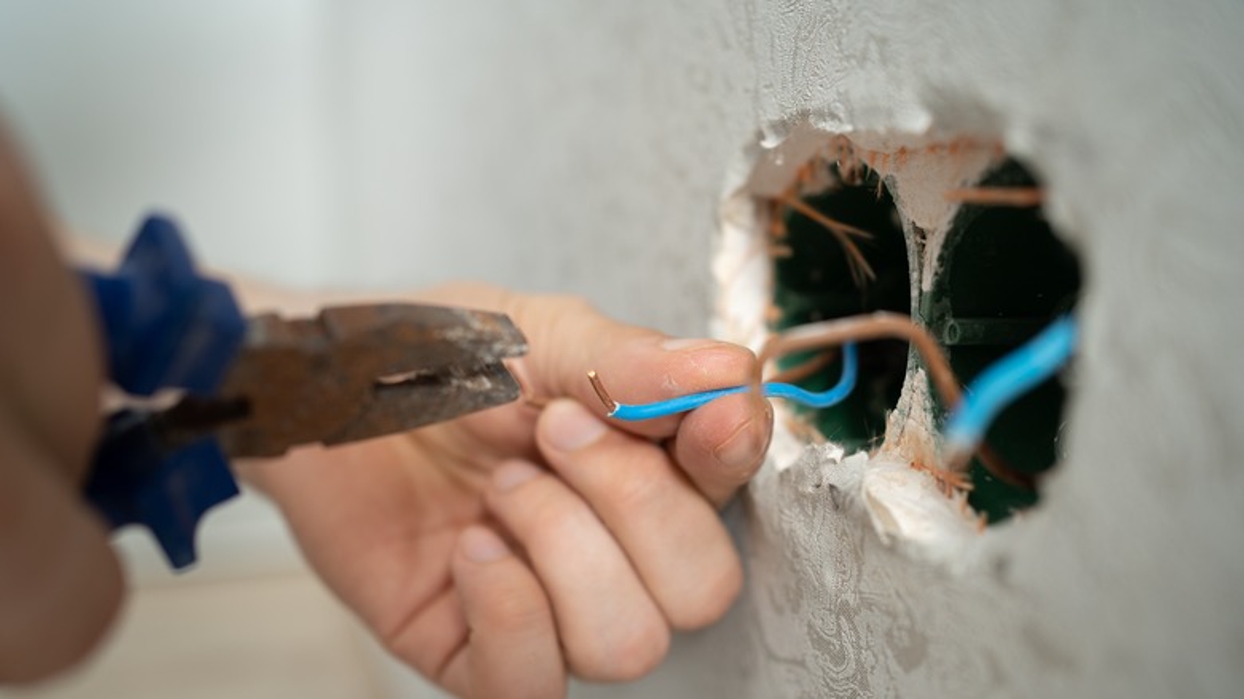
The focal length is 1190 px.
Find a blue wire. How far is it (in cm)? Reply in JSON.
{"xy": [766, 388], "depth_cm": 21.9}
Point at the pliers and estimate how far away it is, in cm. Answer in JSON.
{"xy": [262, 382], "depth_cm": 19.1}
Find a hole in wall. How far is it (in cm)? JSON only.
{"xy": [957, 304], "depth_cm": 20.6}
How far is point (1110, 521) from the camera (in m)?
0.152
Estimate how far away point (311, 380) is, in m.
0.195
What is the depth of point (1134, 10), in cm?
14.8
